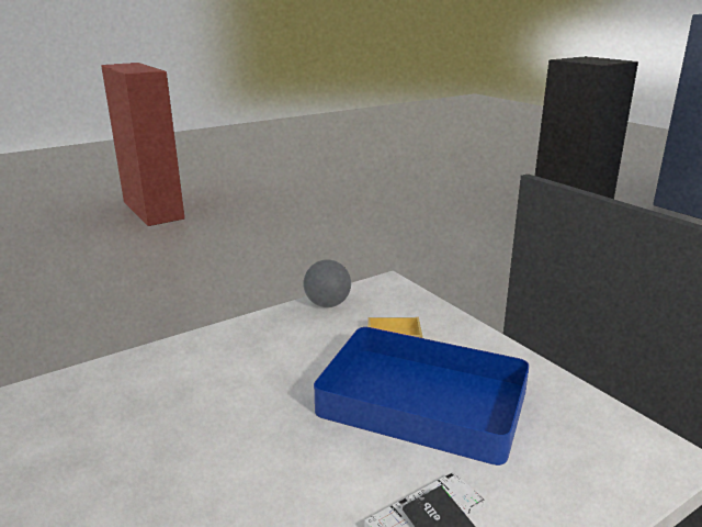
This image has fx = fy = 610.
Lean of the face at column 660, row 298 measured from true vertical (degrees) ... 0
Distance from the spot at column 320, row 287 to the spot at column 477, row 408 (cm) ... 30.2
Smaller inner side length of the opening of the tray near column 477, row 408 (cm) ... 14.9
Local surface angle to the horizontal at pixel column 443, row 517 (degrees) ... 13
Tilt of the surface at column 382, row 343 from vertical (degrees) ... 0
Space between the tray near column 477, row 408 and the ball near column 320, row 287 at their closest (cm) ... 10.8
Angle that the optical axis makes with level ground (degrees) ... 24
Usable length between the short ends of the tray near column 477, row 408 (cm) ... 22.0
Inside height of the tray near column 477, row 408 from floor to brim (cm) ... 3.7
